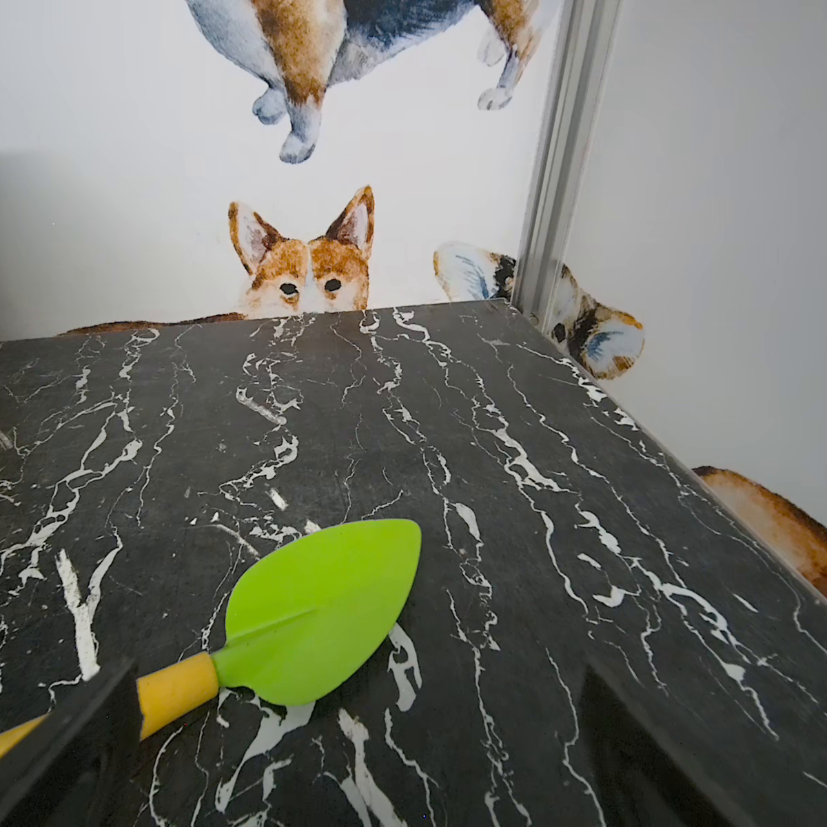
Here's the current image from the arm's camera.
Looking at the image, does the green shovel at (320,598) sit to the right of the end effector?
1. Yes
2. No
2.
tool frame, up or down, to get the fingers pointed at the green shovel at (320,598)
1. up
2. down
2.
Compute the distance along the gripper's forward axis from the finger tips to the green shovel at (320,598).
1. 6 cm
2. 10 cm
2.
